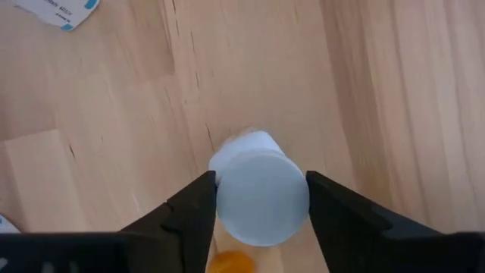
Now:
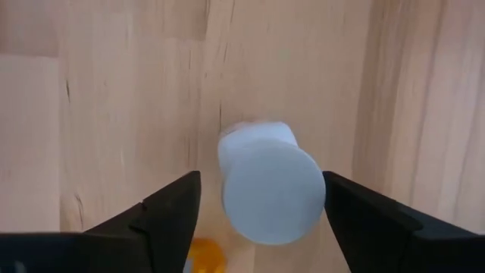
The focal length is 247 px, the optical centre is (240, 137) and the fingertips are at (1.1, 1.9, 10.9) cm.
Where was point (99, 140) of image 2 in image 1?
[110, 187]
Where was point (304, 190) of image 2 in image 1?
[286, 192]
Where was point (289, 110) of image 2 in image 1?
[272, 114]
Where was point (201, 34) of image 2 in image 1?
[171, 69]
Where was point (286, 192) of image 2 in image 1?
[270, 199]
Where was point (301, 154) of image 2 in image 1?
[280, 158]
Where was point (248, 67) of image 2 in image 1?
[221, 84]
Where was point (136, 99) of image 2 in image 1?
[131, 143]
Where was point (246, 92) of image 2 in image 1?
[227, 108]
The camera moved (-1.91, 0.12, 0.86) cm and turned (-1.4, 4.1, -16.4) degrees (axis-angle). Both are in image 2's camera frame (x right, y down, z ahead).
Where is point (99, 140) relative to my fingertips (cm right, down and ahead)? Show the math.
Match in image 1: (110, 187)
Lens distortion: small
Without the rotation = (110, 187) rotated by (1.4, -4.1, 16.4) degrees = (79, 140)
Disparity in x = 79 - 99 = -20 px
Pixels from centre = 79 - 240 = -161 px
Depth = (focal length * move right - pixels from centre * move ahead) / disparity = (247 * (-1.91) - (-161) * 0.86) / (-20) = (-471.77 - (-138.46)) / (-20) = -333.31 / (-20) = 16.7 cm
Right of the camera = (x - centre x) * depth / focal length = (99 - 240) * 16.7 / 247 = -9.5 cm
Down from the camera = (y - centre y) * depth / focal length = (140 - 137) * 16.7 / 247 = 0.2 cm
Offset = (right, down, depth) - fingertips = (-9.5, 0.2, 16.7) - (1.1, 1.9, 10.9) = (-10.6, -1.7, 5.8) cm
Would the fingertips close on that exact spot? no
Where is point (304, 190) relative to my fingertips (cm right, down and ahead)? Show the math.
Match in image 1: (286, 192)
Lens distortion: small
Without the rotation = (286, 192) rotated by (1.4, -4.1, 16.4) degrees = (252, 193)
Disparity in x = 252 - 304 = -52 px
Pixels from centre = 252 - 240 = 12 px
Depth = (focal length * move right - pixels from centre * move ahead) / disparity = (247 * (-1.91) - 12 * 0.86) / (-52) = (-471.77 - 10.32) / (-52) = -482.09 / (-52) = 9.3 cm
Right of the camera = (x - centre x) * depth / focal length = (304 - 240) * 9.3 / 247 = 2.4 cm
Down from the camera = (y - centre y) * depth / focal length = (190 - 137) * 9.3 / 247 = 2.0 cm
Offset = (right, down, depth) - fingertips = (2.4, 2.0, 9.3) - (1.1, 1.9, 10.9) = (1.3, 0.1, -1.6) cm
Would the fingertips close on that exact spot? yes
